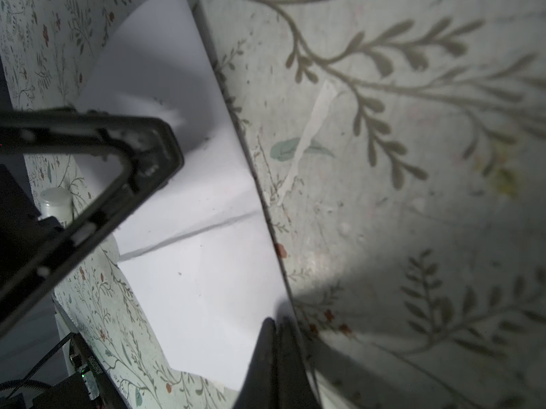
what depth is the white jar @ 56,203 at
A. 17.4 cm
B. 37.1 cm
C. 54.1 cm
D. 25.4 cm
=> D.
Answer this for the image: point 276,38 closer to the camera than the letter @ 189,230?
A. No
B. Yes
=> B.
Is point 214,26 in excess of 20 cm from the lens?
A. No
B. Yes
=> A.
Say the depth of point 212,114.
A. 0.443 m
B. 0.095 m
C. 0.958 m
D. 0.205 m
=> B.
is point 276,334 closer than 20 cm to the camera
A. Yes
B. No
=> A.
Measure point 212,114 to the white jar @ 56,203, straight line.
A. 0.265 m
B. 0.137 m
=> A.
